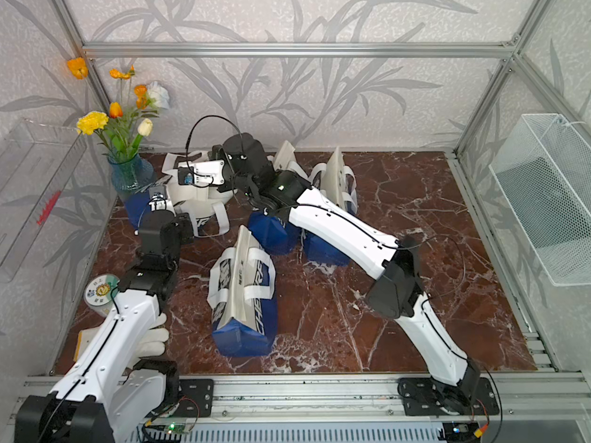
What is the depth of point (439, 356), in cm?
61.8
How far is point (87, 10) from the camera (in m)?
0.89
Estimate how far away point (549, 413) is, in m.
0.74
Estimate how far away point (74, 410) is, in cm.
41.0
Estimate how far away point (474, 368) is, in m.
0.66
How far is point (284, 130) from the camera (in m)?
1.21
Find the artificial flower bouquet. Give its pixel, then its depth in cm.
(120, 131), 93.2 cm
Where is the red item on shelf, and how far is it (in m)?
(47, 209), 0.686 m
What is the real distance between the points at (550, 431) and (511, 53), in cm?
90.4
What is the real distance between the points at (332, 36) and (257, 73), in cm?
24.2
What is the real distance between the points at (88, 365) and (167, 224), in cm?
23.9
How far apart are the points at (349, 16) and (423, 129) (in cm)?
50.4
